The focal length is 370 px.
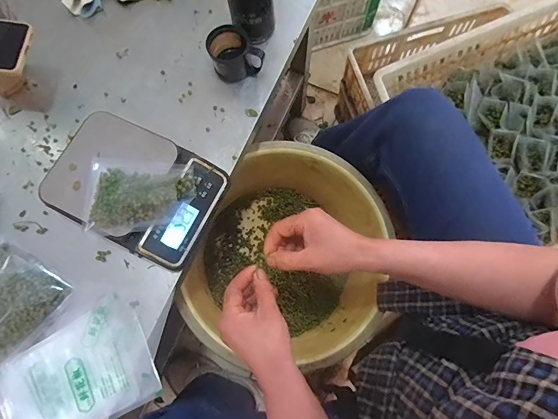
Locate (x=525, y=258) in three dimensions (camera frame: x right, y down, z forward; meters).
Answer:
(0.253, 0.050, 0.380)

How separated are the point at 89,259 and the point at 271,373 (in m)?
0.302

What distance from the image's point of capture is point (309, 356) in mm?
582

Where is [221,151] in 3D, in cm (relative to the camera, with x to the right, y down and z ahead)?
(-8.5, -8.5, 54.9)

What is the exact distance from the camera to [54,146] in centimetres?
56.4

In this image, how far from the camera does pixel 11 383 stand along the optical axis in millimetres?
452

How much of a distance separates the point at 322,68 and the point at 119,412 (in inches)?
40.95

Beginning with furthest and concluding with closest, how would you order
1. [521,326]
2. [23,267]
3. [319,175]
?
[319,175]
[23,267]
[521,326]

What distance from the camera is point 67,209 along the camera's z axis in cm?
47.7

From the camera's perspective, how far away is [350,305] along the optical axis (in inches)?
26.65

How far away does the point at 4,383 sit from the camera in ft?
1.487

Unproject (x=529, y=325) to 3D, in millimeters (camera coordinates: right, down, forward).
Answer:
(269, 125, 397)

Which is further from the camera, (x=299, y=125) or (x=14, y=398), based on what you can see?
(x=299, y=125)

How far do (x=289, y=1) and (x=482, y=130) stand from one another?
474 millimetres

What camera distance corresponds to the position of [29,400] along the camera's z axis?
17.66 inches

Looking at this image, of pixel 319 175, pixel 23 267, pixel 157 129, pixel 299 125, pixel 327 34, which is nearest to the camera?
pixel 23 267

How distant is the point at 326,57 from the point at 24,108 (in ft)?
2.826

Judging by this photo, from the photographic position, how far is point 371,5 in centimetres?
107.5

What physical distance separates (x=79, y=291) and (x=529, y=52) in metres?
0.945

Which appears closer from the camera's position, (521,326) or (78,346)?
(521,326)

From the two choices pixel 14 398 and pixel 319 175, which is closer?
pixel 14 398

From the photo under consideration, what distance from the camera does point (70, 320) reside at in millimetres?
478

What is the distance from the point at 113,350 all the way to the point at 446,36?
96.5 centimetres
